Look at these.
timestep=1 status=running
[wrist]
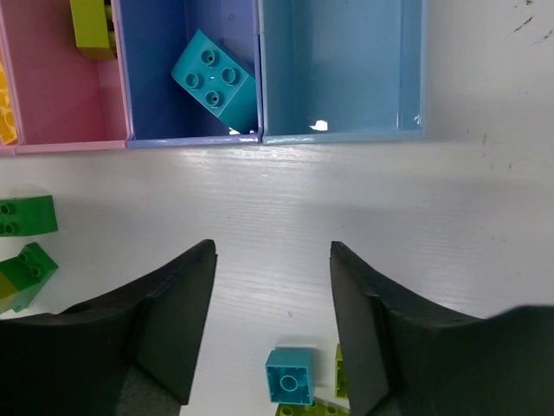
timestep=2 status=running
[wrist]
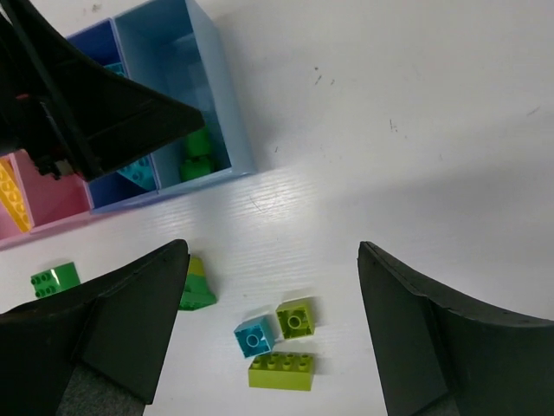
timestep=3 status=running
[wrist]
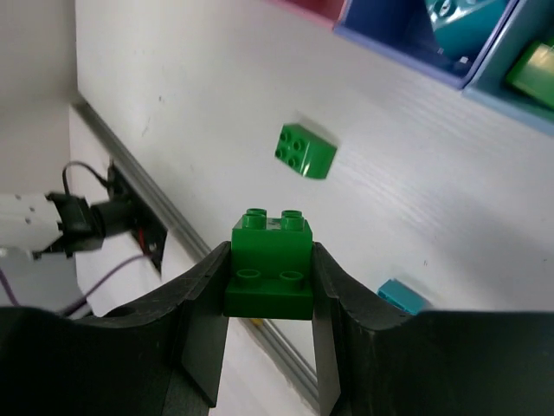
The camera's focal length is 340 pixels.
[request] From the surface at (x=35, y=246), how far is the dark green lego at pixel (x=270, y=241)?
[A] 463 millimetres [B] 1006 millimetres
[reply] A
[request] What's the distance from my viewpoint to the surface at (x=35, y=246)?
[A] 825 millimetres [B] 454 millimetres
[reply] B
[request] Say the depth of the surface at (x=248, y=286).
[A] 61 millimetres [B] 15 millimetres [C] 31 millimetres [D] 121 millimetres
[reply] D
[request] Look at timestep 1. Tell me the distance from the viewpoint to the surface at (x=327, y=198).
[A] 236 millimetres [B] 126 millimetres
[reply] A
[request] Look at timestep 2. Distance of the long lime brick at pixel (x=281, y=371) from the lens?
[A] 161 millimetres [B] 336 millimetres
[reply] B
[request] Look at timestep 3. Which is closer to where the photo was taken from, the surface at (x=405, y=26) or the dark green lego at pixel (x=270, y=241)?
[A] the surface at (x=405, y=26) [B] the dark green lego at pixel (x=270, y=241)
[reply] B
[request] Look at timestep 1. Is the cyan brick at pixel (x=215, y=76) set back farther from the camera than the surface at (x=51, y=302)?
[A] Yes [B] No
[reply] B
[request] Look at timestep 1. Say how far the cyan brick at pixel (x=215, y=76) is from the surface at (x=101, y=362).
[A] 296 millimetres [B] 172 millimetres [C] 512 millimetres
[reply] B
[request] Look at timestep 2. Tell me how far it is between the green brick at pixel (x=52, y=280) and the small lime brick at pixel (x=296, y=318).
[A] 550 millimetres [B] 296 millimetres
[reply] B
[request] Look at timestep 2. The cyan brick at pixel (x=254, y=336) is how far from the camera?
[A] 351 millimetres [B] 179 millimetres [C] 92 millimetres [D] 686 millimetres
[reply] A
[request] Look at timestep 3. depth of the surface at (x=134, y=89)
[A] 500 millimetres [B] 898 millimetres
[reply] A
